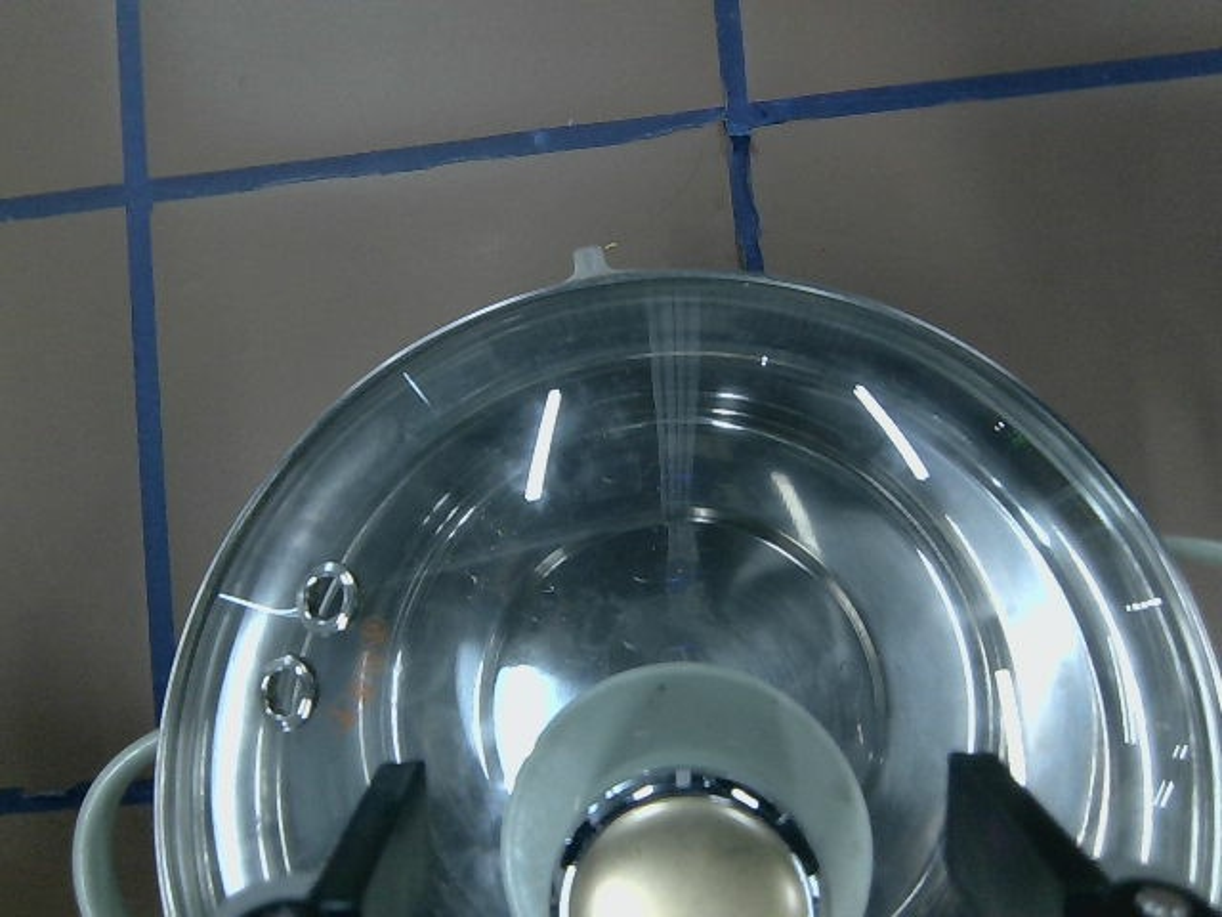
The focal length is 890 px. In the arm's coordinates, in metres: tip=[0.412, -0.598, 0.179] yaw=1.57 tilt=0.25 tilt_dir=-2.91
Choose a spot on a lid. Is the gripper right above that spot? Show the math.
Lid: at (760, 478)
Going straight down, the gripper lands at: (680, 778)
Error right in the image ≈ 0.028 m
Error up in the image ≈ 0.065 m
Image right, in the arm's axes = (cos(yaw), sin(yaw)) = (cos(1.57), sin(1.57)) = (0.001, 1.000)
Image up, in the arm's axes = (-sin(yaw), cos(yaw)) = (-1.000, 0.001)
Move = error right × image right + error up × image up = 0.028 × (0.001, 1.000) + 0.065 × (-1.000, 0.001) = (-0.065, 0.028) m
Goal = tip + move = (0.412, -0.598) + (-0.065, 0.028) = (0.347, -0.570) m
Distance to move = √((-0.065)² + 0.028²) = 0.071 m
Lined up (within 0.02 m)? 0.071 ≥ 0.02, so no
